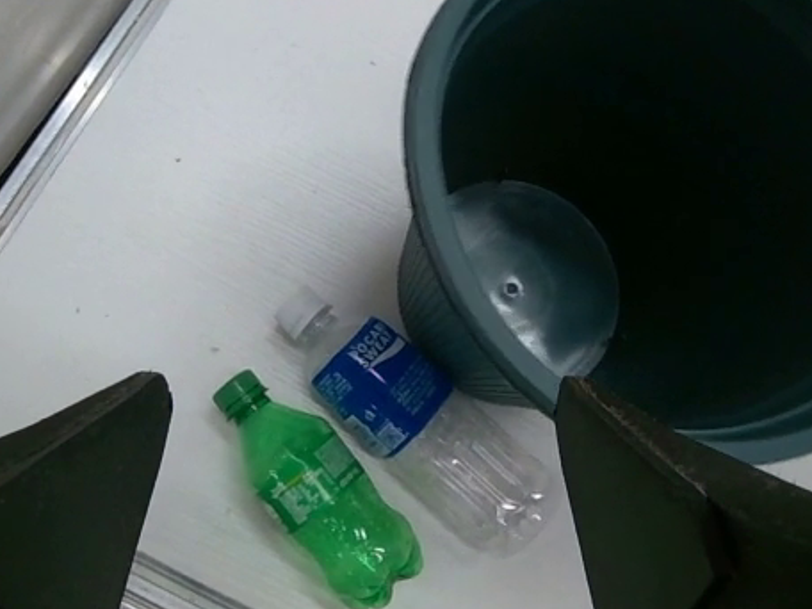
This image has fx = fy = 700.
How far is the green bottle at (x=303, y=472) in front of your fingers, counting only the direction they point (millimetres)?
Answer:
103
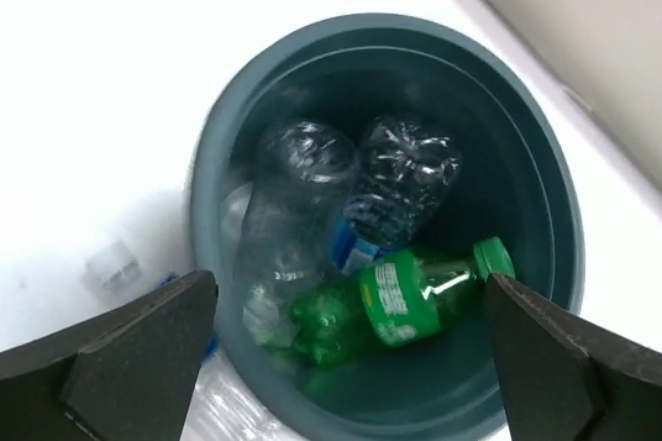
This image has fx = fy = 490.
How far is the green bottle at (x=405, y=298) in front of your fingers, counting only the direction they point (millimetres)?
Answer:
80
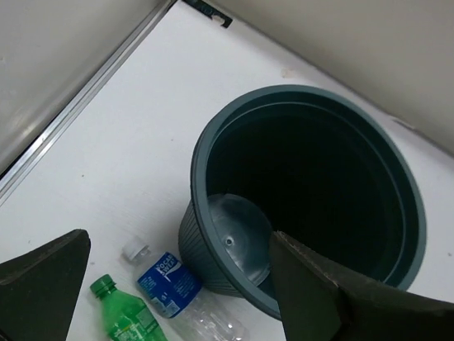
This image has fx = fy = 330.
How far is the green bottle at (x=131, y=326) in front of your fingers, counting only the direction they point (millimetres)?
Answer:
51
